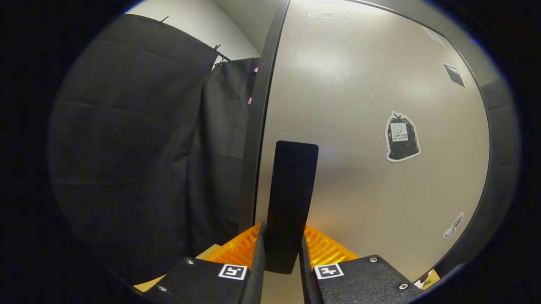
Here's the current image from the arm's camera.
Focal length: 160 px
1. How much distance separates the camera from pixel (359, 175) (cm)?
12.7 cm.
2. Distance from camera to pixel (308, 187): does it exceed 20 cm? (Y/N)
N.
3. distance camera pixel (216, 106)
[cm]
87.2 cm.
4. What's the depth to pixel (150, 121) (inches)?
21.9 in.
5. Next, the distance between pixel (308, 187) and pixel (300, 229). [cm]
4.0 cm.
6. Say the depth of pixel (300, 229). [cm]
10.6 cm.
